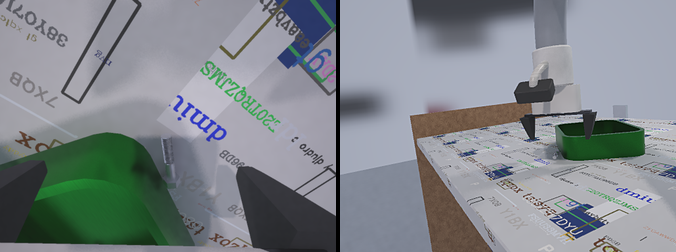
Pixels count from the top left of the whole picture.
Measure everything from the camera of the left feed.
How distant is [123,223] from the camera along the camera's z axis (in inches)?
8.10

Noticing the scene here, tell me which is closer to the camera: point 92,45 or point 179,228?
point 92,45

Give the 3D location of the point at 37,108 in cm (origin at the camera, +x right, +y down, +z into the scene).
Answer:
(-9.2, -1.2, 14.7)

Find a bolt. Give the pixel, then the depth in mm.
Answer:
(169, 162), 159 mm

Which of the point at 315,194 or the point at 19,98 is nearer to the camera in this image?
the point at 19,98

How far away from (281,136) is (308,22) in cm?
7.8

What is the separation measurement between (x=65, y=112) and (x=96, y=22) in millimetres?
66

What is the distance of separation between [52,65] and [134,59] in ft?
0.172

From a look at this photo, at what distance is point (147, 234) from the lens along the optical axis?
8.49 inches

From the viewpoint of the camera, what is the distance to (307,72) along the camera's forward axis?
13.5 centimetres

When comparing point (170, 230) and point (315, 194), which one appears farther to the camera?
point (315, 194)

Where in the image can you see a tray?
(101, 207)

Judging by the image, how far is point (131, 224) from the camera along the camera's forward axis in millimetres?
207

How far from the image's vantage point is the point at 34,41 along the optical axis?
12.4 centimetres

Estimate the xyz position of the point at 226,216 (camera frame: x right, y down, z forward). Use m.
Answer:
(0.058, 0.090, 0.206)

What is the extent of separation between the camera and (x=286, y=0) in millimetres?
115

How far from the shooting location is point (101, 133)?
156 millimetres

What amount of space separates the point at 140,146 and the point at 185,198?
0.237ft

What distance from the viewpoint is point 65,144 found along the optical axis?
16.0 centimetres
